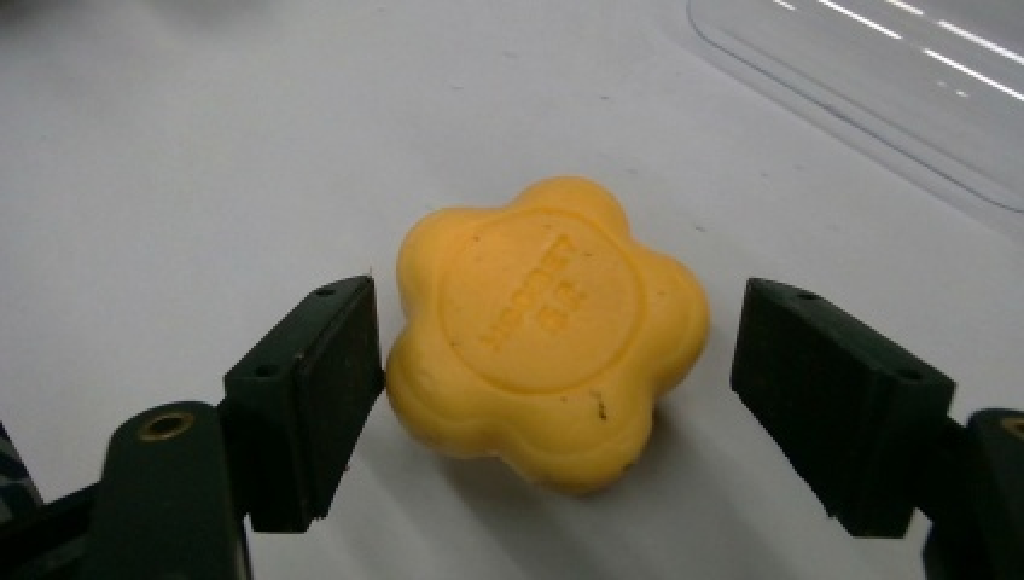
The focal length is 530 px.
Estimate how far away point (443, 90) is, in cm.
17.1
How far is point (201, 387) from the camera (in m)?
0.13
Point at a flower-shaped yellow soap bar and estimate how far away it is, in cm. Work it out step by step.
Position in the image: (556, 332)
Opposite edges: (399, 278), (686, 371)
Span in pixels = √((686 − 399)² + (371 − 278)²) = 302 px
Physical span ≈ 5.9 cm
Depth = focal length × physical span ÷ span in pixels = 530 × 5.9 ÷ 302 = 10.4 cm
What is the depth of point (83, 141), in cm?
17.0
